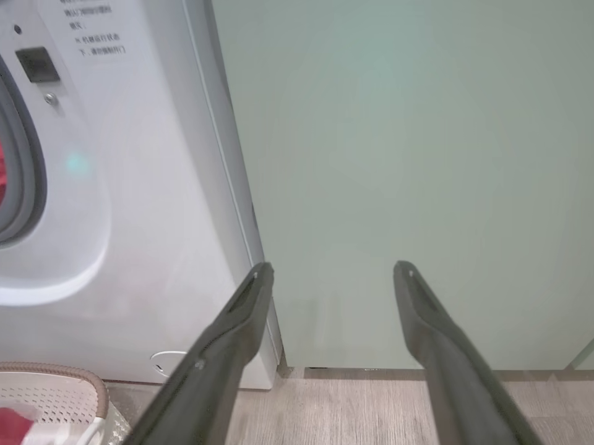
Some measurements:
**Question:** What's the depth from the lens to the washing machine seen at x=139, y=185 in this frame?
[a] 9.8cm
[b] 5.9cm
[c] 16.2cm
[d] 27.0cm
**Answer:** [d] 27.0cm

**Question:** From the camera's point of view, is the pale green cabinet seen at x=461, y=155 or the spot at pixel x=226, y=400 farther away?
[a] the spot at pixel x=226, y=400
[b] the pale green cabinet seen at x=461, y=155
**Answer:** [b] the pale green cabinet seen at x=461, y=155

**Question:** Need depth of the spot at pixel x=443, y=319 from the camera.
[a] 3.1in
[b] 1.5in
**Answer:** [a] 3.1in

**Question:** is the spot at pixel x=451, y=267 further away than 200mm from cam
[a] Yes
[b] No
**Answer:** [a] Yes

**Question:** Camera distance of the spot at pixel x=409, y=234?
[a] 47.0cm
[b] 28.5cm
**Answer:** [b] 28.5cm

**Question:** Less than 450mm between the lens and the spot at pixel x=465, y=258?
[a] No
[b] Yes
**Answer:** [b] Yes

